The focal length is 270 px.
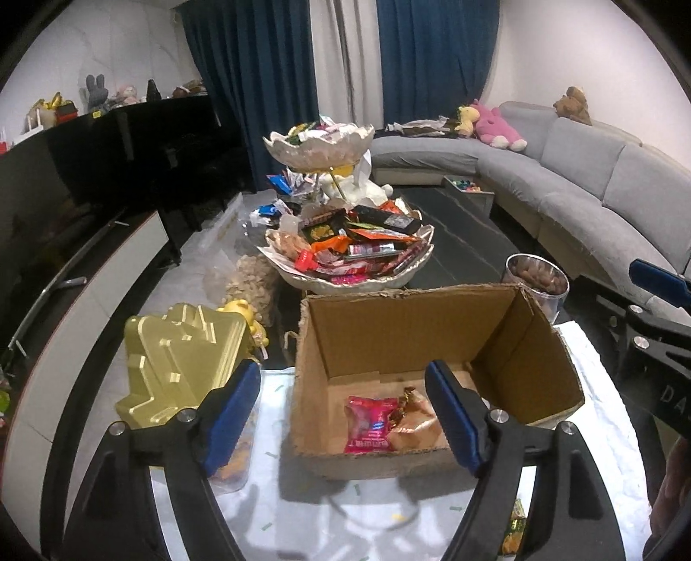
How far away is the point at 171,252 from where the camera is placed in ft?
4.543

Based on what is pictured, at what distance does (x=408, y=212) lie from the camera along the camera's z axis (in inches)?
18.18

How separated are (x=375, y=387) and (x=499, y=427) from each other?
271 millimetres

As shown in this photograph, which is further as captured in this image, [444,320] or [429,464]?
[444,320]

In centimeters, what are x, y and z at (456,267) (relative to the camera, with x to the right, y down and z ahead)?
(23.7, -5.3, 51.8)

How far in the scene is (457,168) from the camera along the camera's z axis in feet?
4.996

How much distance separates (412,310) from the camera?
257 millimetres

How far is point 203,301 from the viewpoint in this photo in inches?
45.24

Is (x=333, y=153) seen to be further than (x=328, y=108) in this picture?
No

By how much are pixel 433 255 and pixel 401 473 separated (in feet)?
1.486

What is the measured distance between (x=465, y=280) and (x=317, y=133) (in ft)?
1.247

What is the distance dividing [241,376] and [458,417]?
0.279ft

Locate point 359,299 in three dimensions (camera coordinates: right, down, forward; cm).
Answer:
(1.6, 0.6, 24.9)

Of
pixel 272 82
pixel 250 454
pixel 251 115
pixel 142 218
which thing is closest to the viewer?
pixel 250 454

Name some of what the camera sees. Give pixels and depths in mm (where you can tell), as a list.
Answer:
- open cardboard box (410, 328): 275 mm
- dark cabinet (108, 164)
- two-tier shell bowl stand (346, 287)
- gold-wrapped sweet (410, 414)
- pink snack packet (371, 424): 262 mm
- gold tree-shaped tin (180, 366): 208 mm

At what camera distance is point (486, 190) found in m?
1.430

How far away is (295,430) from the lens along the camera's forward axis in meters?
0.156

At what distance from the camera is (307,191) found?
73.8cm
